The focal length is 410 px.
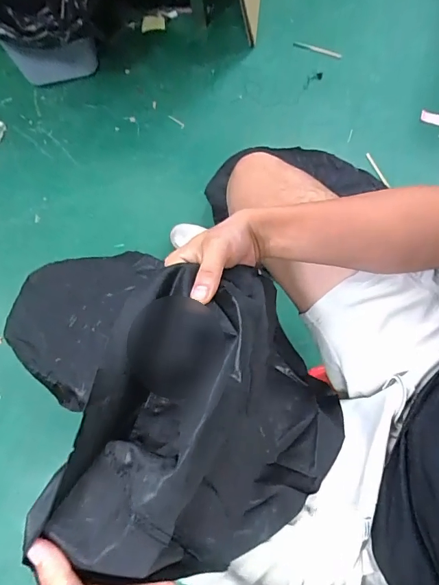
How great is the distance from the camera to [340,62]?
1.196m

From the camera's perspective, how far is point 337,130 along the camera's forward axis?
135.3cm

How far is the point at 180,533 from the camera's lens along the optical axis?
37.2cm

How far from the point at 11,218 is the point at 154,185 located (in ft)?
1.276

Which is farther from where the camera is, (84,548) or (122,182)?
(122,182)

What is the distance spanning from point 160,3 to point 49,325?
1129 mm

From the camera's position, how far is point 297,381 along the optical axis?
0.543 metres

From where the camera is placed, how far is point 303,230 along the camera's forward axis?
1.430ft

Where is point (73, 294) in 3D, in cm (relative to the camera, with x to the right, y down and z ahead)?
(-26.6, 0.7, 78.2)

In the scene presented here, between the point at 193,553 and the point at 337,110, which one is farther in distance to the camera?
the point at 337,110

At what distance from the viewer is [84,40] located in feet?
3.711

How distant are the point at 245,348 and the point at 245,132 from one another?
1012 mm

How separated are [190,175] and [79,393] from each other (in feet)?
2.384

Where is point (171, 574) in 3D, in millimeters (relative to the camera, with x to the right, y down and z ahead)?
(-38, 235, 335)

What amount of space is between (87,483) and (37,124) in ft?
4.039

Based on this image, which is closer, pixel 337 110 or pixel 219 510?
pixel 219 510

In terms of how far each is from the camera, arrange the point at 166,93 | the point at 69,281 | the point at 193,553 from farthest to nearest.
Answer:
the point at 166,93, the point at 69,281, the point at 193,553

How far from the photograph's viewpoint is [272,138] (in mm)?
1322

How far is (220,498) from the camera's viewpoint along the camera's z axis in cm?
41.8

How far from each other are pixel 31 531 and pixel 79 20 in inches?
45.73

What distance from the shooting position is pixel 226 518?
41.3cm

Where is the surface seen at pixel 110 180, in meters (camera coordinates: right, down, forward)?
(-0.299, -0.310, 1.183)

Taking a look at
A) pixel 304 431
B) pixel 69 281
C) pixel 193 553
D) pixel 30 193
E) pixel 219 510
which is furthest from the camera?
pixel 30 193
